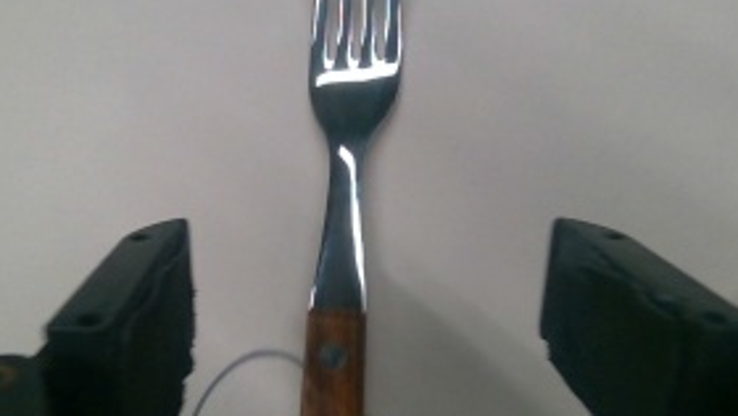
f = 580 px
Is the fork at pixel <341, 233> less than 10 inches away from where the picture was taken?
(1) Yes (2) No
(1)
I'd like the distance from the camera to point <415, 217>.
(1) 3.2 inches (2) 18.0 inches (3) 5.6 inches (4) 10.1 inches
(3)
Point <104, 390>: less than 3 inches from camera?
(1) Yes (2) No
(1)
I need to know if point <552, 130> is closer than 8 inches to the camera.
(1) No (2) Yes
(2)
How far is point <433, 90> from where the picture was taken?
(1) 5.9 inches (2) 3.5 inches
(1)
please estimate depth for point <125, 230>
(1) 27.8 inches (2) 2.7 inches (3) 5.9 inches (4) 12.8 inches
(3)
